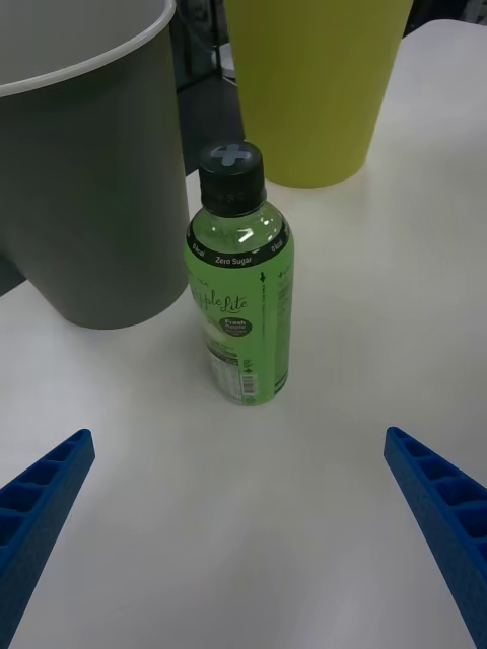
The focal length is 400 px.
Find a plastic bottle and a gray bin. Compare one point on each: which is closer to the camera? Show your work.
Plastic bottle: pixel (241, 304), depth ≈ 22.0 cm
Gray bin: pixel (85, 172), depth ≈ 24.9 cm
Comparison: 22.0 < 24.9
Answer: plastic bottle
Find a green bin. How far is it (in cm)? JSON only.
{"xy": [314, 81], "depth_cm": 38.6}
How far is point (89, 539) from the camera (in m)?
0.281
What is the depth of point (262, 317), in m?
0.234
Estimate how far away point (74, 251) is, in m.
0.298
